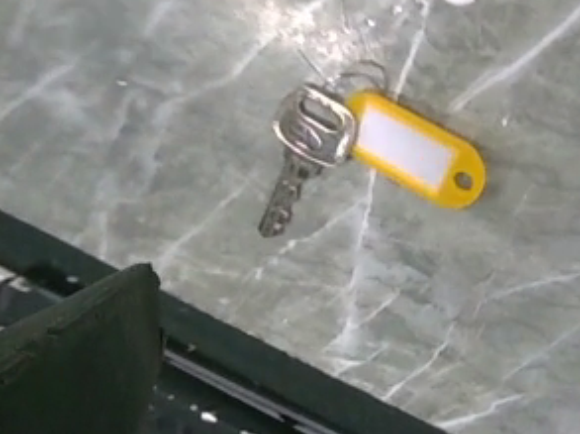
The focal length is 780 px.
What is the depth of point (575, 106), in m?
0.222
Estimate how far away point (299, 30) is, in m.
0.229
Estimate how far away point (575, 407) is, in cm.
25.4
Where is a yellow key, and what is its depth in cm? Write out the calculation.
Pixel: (398, 143)
Edge pixels: (356, 120), (481, 189)
Span in pixels = √((481 - 356)² + (189 - 120)²) = 143 px
Actual span ≈ 4.2 cm
Depth = focal length · actual span / span in pixels = 780 · 4.2 / 143 = 22.9 cm
